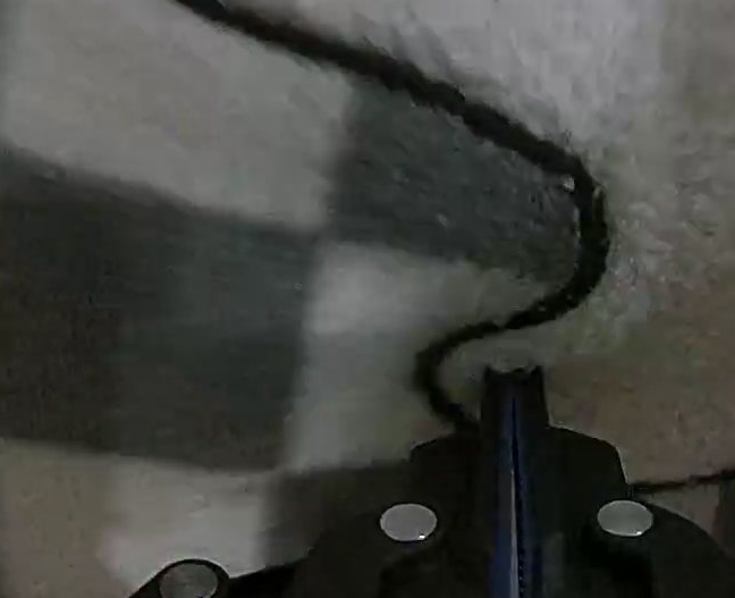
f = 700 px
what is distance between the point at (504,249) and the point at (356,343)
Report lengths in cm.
3
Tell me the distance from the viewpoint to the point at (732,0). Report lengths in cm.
9
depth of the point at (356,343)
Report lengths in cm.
11
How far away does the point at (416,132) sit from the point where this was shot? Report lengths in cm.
10
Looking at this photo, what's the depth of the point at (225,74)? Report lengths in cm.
10
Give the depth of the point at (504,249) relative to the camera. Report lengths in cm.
11
